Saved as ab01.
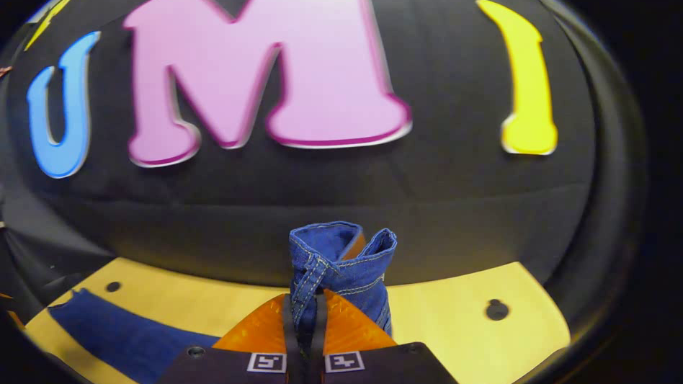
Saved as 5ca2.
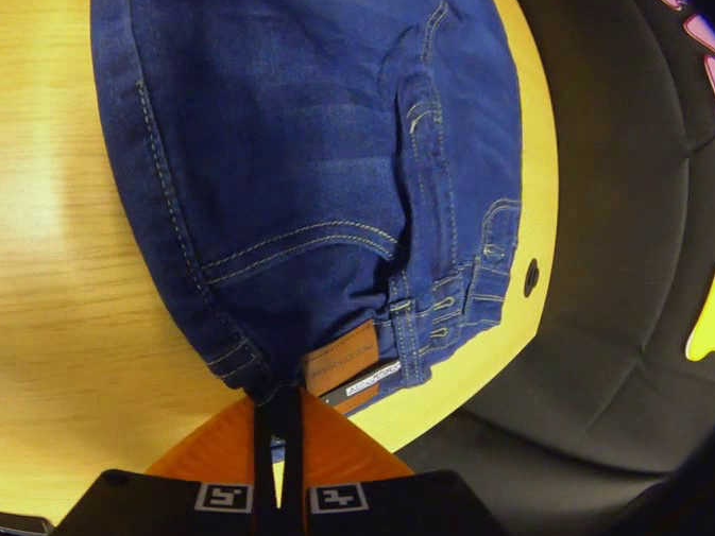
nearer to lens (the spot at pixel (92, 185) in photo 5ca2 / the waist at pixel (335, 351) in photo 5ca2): the spot at pixel (92, 185) in photo 5ca2
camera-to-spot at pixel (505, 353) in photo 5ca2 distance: 41 cm
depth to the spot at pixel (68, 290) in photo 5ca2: 8 cm
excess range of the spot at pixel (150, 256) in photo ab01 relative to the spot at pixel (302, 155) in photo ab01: 9 cm
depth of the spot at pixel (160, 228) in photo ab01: 31 cm
